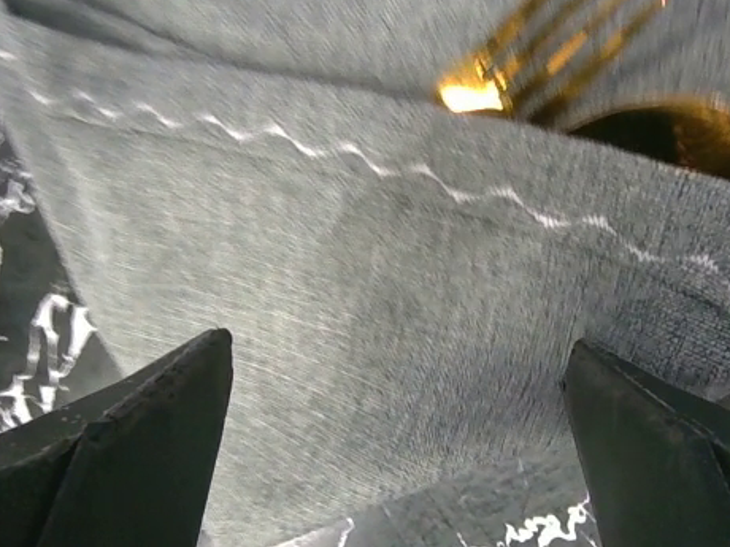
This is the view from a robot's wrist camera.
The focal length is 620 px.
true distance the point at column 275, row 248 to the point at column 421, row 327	5.1 centimeters
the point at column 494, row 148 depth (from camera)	15.1 centimeters
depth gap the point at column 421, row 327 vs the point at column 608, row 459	5.8 centimeters
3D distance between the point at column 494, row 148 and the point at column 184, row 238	10.3 centimeters
